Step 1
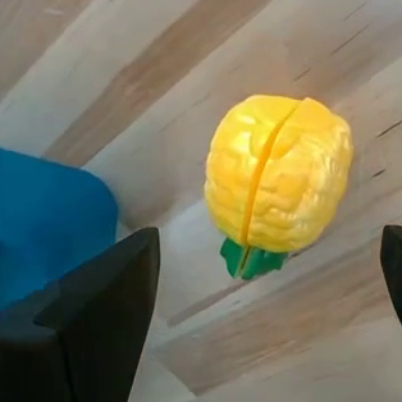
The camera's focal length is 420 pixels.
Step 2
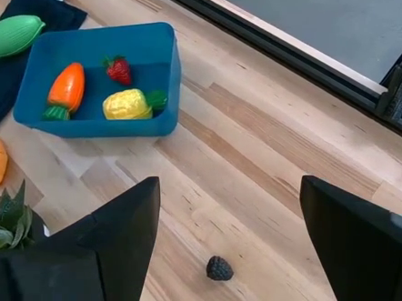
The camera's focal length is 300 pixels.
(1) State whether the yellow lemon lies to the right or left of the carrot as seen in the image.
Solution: right
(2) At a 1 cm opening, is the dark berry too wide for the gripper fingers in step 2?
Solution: yes
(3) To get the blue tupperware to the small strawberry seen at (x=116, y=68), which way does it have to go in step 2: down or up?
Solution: up
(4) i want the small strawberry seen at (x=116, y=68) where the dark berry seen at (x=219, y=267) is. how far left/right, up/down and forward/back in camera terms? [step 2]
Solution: right by 12.8 cm, down by 21.7 cm, back by 9.0 cm
